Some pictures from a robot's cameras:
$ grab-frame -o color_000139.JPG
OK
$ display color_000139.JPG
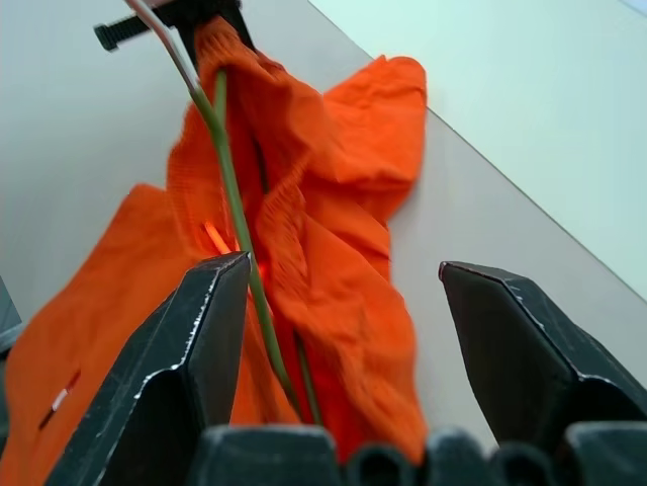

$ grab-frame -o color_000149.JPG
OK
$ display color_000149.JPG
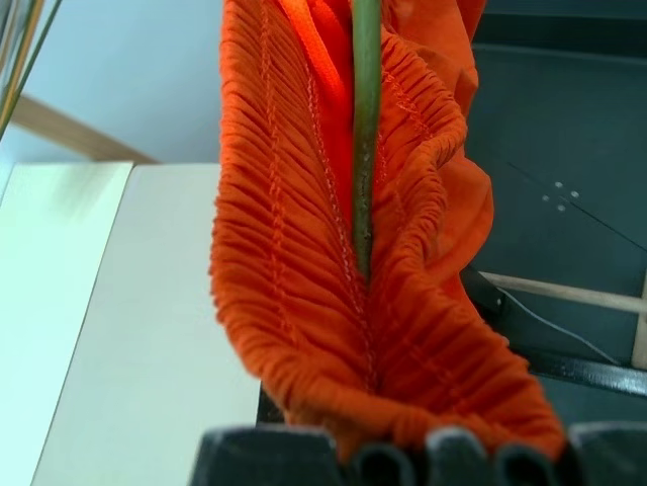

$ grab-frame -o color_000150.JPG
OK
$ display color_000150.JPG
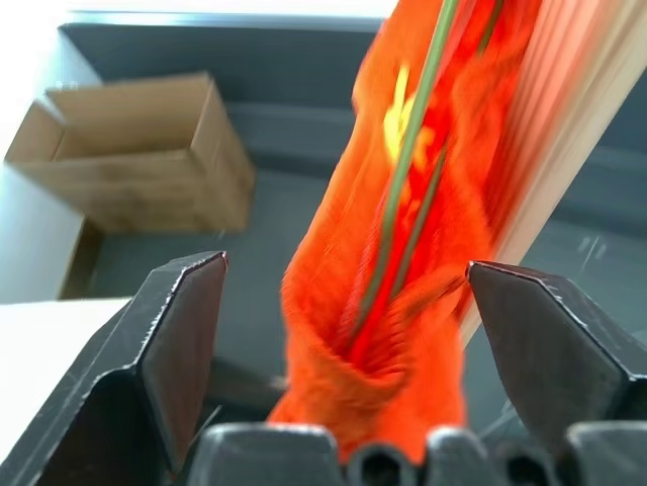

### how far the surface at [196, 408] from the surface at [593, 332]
Around 7.2 centimeters

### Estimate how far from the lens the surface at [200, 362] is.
Around 8.0 centimeters

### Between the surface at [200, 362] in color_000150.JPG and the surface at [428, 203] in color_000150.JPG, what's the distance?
Around 8.1 centimeters

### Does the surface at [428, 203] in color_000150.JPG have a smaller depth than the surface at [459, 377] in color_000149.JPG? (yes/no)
No

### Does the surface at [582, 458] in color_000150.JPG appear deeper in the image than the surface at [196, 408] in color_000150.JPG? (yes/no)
No

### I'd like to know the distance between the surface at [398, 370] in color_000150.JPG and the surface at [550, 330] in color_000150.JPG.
Around 3.8 centimeters

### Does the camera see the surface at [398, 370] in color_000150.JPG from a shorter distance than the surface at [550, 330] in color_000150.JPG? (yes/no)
No

